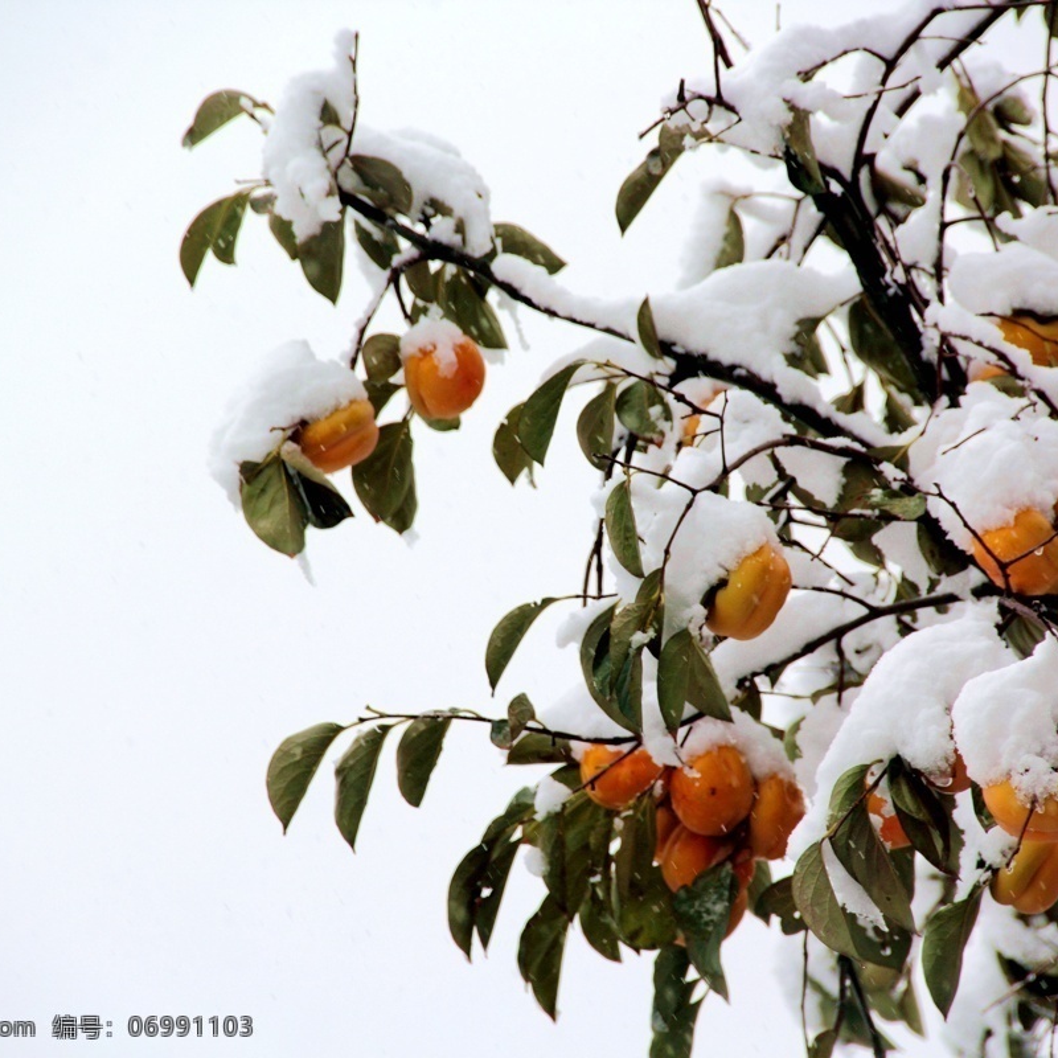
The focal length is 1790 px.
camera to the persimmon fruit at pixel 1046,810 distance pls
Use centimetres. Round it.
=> 119 centimetres.
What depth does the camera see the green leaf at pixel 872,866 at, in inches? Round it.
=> 50 inches.
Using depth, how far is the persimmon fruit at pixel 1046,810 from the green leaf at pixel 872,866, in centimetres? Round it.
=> 14 centimetres.
